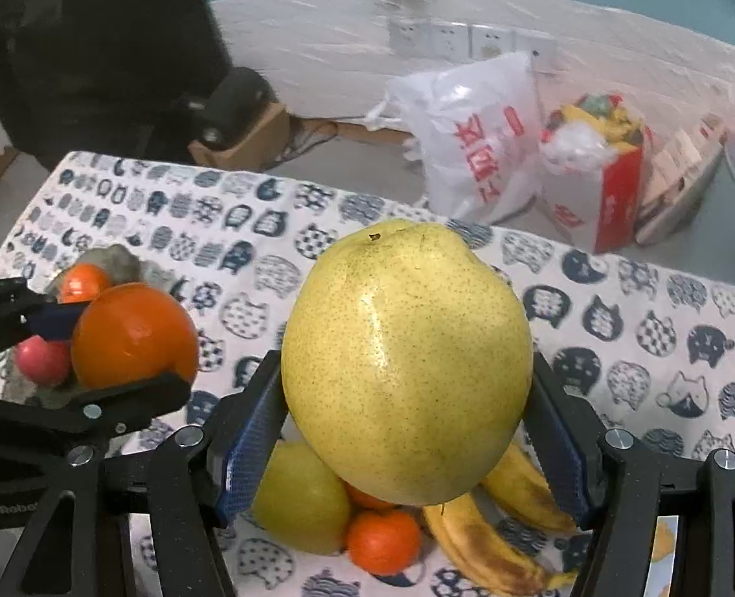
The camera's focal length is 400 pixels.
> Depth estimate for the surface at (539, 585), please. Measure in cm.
It's roughly 19.2 centimeters from the lens.
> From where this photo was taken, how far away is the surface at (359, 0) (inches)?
25.4 inches.
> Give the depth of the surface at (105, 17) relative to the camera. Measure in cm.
I'd estimate 55.0 centimeters.
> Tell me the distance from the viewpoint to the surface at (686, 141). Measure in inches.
I'd say 19.9 inches.
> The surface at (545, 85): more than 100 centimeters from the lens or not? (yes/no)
No.
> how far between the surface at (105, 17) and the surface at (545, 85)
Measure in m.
It's about 0.932 meters.
